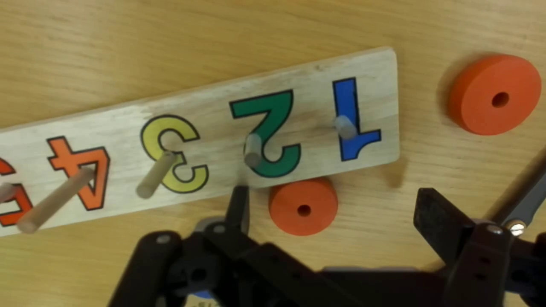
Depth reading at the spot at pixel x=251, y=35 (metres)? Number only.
0.135

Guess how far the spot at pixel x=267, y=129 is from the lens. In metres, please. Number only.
0.146

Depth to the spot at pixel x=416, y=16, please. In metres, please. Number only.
0.132

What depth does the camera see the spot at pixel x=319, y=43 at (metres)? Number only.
0.136

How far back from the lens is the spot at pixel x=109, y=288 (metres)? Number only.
0.205

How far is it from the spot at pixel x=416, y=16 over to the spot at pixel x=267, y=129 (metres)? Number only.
0.079

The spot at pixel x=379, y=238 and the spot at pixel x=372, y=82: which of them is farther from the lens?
spot at pixel x=379, y=238

